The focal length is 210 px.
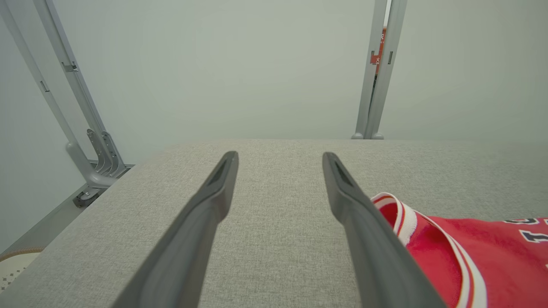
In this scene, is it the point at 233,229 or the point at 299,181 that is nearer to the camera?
the point at 233,229

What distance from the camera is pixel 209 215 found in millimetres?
72

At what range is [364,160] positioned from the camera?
342mm

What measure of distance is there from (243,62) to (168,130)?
0.398 metres

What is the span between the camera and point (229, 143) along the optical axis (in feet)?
1.407

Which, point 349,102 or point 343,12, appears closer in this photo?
point 343,12

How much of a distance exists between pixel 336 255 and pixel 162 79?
0.736 meters

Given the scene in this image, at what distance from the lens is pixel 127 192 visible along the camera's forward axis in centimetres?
31.5

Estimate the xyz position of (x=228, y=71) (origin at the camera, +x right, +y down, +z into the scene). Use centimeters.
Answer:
(-14.4, -23.8, 65.6)

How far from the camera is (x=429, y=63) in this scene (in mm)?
581

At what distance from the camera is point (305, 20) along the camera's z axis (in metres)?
0.565

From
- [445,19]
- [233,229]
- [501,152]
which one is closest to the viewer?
[233,229]

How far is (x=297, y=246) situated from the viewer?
0.214 m

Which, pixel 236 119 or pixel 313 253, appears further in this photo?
pixel 236 119

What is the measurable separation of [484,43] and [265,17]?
1.982ft

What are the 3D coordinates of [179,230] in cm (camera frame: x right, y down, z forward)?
(-2.9, 2.5, 6.2)

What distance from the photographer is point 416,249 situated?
16.8 centimetres

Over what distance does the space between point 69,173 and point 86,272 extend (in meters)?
0.750

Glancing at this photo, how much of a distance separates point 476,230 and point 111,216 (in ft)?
1.368

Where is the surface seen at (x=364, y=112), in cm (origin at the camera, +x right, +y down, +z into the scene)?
(29.1, -11.1, 67.6)

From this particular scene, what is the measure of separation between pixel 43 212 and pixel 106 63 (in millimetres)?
534

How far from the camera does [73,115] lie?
0.773 m

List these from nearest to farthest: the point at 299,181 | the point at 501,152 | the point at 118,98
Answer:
the point at 299,181
the point at 501,152
the point at 118,98
